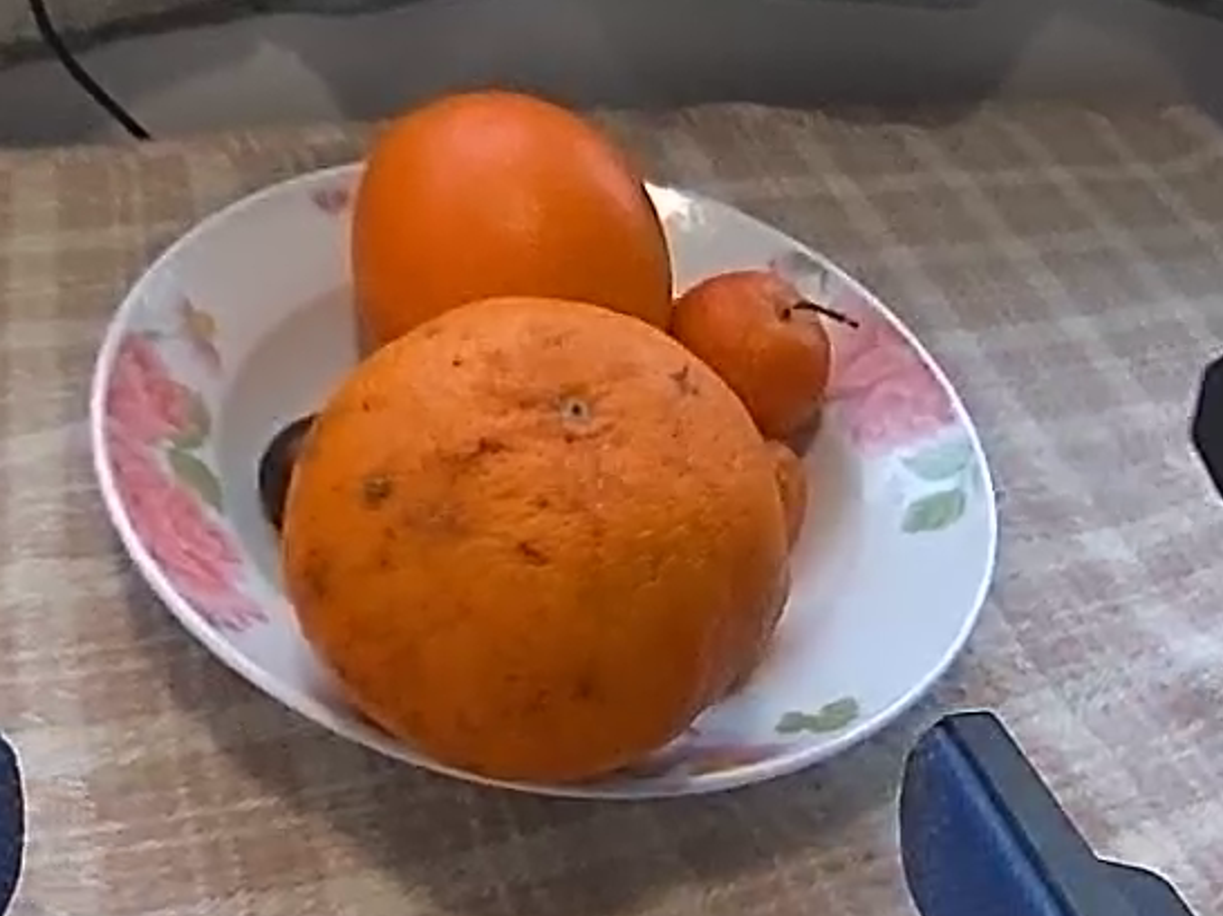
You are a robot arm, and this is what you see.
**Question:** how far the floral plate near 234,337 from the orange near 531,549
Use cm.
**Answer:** 12.9

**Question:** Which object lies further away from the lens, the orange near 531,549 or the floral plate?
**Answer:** floral plate

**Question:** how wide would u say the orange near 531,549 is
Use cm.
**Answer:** 6.9

